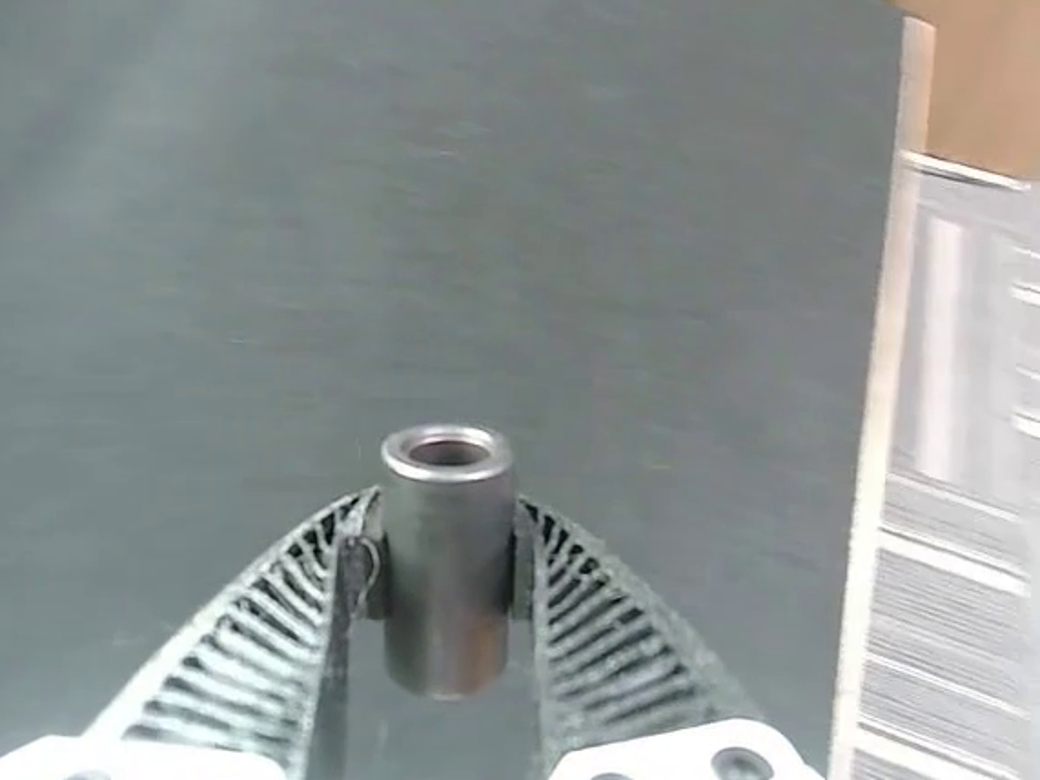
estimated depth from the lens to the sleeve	11.9 cm
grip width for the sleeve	2.0 cm
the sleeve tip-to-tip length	4.1 cm
